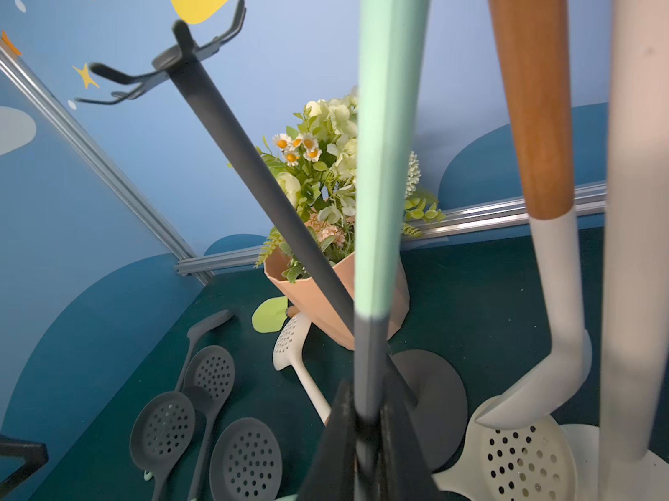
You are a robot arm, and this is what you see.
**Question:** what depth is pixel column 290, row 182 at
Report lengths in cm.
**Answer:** 33.9 cm

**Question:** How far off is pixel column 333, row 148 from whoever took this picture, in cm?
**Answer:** 30.2 cm

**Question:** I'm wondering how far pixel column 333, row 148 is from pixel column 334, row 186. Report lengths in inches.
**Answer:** 1.8 in

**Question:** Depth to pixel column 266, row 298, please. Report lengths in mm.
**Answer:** 707 mm

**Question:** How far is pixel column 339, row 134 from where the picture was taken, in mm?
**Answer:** 314 mm

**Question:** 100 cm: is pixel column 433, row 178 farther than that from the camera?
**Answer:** no

